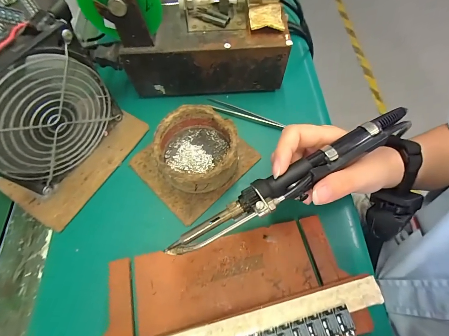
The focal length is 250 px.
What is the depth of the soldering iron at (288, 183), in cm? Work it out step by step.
Edges: (163, 251), (410, 122)
Real size across the view ≈ 20.6 cm
Size in the image = sqrt((410 - 163)^2 + (251 - 122)^2) = 279 px
Depth = focal length * real size / size in the image = 250 * 20.6 / 279 = 18.5 cm
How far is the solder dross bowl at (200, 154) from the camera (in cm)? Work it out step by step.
Edges: (195, 104), (195, 193)
Real size across the view ≈ 9.1 cm
Size in the image = 193 - 104 = 89 px
Depth = focal length * real size / size in the image = 250 * 9.1 / 89 = 25.6 cm
